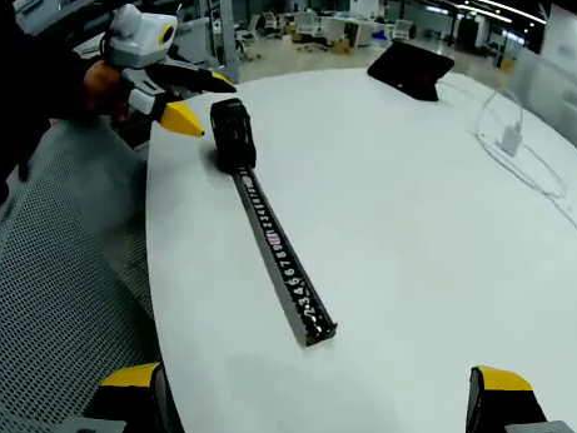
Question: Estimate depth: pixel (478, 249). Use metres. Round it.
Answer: Approx. 0.22 metres

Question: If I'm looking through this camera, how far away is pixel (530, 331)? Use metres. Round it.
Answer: Approx. 0.15 metres

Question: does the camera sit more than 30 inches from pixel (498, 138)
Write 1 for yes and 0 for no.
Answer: 0

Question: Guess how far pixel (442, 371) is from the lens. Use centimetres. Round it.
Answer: Approx. 15 centimetres

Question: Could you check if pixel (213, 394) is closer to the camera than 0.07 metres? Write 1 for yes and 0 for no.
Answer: 0

